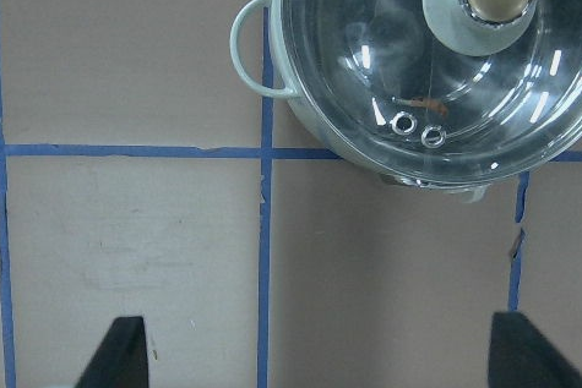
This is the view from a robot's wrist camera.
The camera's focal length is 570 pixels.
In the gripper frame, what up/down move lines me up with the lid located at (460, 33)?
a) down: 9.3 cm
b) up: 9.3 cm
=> b
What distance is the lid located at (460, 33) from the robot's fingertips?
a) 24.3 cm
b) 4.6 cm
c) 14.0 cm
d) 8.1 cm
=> a
